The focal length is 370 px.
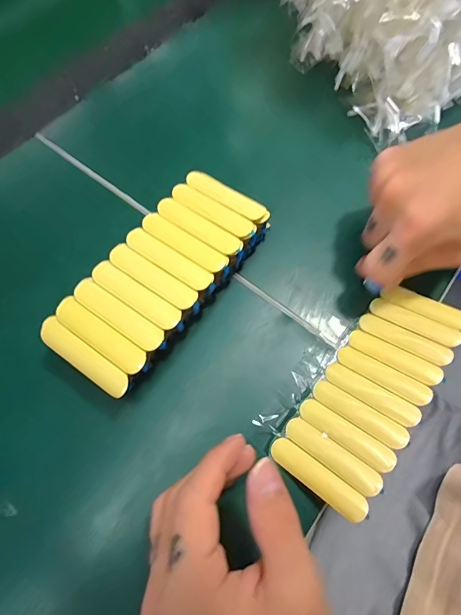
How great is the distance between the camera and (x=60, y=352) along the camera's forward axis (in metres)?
0.225

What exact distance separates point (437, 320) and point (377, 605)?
12.13 inches

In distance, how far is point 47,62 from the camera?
1.283 meters

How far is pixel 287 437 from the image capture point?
231 mm

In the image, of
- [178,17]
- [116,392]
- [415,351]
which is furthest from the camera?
[178,17]

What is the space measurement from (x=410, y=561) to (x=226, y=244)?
380 millimetres

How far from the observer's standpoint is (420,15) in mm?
262

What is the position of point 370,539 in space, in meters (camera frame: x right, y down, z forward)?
(0.150, 0.248, 0.393)

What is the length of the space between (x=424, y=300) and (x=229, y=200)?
0.153 metres

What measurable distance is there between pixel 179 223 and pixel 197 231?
0.014 m

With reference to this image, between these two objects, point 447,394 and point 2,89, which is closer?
point 447,394

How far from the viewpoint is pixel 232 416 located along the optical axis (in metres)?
0.238

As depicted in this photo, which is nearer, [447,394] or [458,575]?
[458,575]

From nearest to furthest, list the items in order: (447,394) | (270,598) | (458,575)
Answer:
1. (270,598)
2. (458,575)
3. (447,394)

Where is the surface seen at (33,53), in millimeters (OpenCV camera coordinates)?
(-642, -830, 1260)

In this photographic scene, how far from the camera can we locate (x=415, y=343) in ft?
0.793

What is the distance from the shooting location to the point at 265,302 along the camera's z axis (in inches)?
10.47

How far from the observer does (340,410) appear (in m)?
0.232

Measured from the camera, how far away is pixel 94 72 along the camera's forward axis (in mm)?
1331

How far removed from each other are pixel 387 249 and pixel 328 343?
7.4cm

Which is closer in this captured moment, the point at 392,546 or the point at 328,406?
the point at 328,406

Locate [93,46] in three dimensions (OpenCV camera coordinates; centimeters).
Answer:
(-46.2, -87.8, 128.6)

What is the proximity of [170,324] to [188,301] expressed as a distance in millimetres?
18
